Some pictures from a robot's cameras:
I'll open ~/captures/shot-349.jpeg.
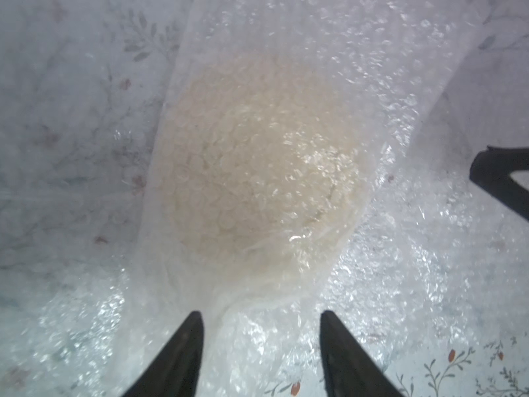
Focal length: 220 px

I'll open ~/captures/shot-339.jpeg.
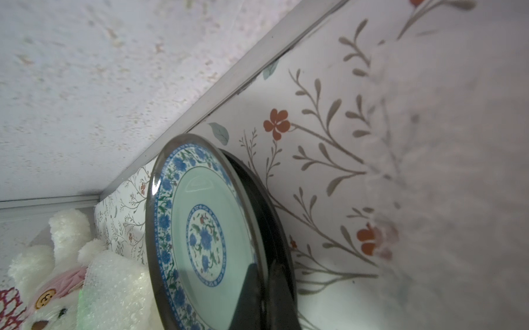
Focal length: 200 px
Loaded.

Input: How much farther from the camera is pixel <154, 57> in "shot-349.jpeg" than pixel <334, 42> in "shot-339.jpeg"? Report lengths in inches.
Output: 1.9 inches.
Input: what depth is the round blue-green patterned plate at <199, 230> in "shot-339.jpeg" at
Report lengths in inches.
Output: 6.7 inches.
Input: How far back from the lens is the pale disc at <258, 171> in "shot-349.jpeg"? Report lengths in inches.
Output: 6.3 inches.
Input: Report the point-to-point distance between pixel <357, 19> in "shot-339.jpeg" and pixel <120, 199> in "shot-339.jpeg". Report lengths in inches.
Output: 16.2 inches.
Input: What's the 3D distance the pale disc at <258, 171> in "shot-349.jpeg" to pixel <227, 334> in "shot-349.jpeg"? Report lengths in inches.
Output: 4.4 inches.
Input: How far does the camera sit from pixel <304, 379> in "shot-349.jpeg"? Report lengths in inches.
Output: 6.7 inches.
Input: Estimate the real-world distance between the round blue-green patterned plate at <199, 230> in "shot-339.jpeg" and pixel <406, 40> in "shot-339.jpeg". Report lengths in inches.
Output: 7.0 inches.
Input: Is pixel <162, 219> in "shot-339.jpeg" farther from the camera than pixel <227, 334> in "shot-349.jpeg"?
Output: Yes.
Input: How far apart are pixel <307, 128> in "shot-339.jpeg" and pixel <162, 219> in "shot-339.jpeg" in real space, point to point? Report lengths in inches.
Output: 6.7 inches.
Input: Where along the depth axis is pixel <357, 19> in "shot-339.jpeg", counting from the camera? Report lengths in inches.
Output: 3.7 inches.
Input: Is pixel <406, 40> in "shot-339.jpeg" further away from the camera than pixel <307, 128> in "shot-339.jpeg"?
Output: No.
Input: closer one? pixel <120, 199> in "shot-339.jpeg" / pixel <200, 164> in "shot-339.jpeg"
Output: Pixel <200, 164> in "shot-339.jpeg".
